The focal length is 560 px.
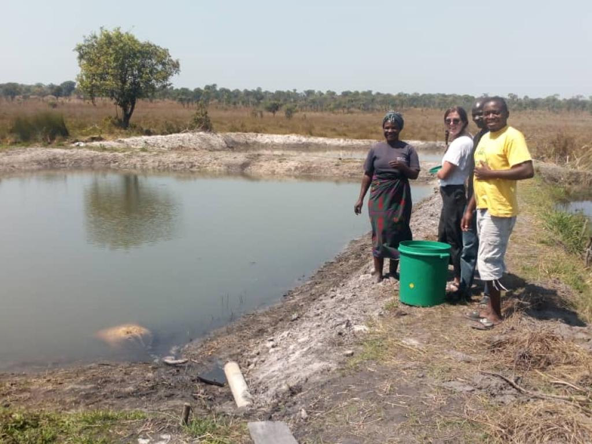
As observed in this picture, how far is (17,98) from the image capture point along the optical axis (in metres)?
59.3

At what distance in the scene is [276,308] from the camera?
6.44 metres

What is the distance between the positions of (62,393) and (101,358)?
95 centimetres

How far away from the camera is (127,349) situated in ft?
17.7

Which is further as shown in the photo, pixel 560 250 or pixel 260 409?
pixel 560 250

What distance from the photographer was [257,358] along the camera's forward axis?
15.6ft

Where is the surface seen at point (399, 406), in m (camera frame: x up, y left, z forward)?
(-1.07, -0.60, 3.22)

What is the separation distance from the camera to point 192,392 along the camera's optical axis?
13.8 feet

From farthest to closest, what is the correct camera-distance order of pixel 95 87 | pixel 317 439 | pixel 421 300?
pixel 95 87 > pixel 421 300 > pixel 317 439

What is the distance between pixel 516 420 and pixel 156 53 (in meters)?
26.4

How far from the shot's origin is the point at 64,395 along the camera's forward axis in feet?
13.8

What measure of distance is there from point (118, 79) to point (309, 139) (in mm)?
10153

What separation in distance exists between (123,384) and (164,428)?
139cm

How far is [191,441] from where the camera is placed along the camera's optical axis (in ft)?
9.77

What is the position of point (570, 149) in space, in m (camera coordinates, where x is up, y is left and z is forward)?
(2.30, -8.71, 17.42)

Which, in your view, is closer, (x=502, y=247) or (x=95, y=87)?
(x=502, y=247)

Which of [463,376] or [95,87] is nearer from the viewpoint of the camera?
[463,376]

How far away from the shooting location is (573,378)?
3.47 m

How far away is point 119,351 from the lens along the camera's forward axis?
535cm

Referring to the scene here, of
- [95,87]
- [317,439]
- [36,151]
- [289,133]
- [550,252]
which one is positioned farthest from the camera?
[289,133]

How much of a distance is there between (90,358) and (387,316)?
9.00 ft

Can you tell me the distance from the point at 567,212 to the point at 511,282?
591 centimetres

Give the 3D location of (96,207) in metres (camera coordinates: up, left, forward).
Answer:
(0.31, 4.31, 12.25)
